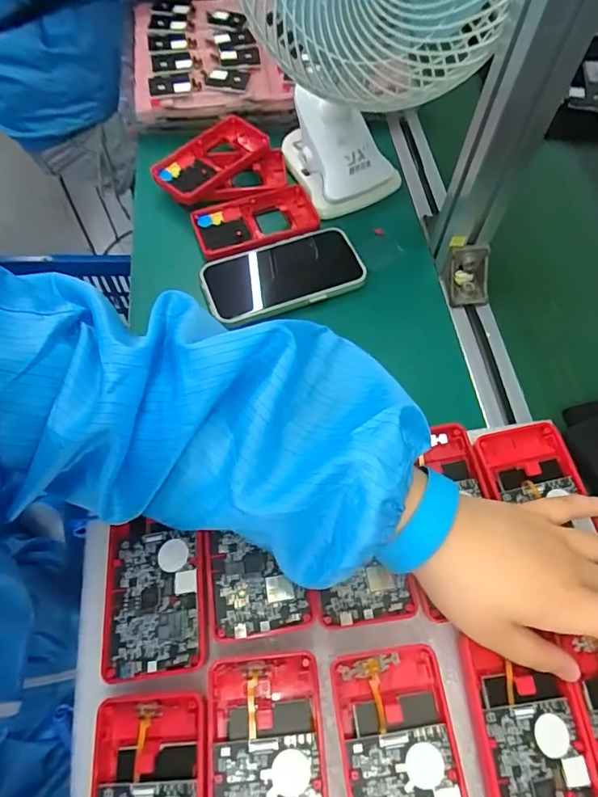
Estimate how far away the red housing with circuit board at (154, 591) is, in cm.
29.1
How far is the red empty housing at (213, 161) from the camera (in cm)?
50.3
